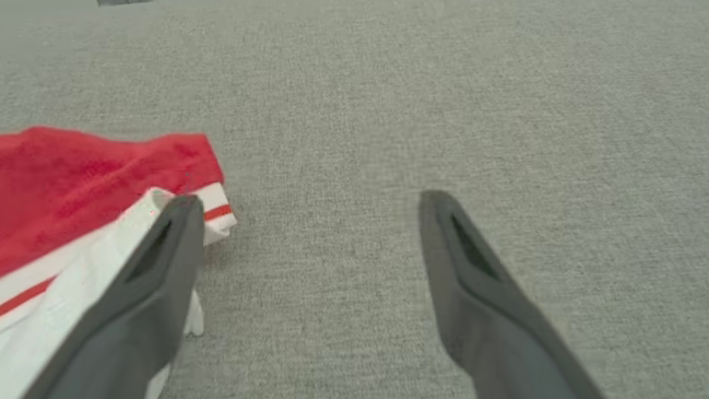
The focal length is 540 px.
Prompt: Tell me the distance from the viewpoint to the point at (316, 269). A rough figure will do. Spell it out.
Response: Two hundred one millimetres

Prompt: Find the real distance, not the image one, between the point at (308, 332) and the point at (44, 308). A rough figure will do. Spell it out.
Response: Eighty-three millimetres

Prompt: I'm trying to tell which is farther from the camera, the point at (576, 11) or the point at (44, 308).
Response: The point at (576, 11)

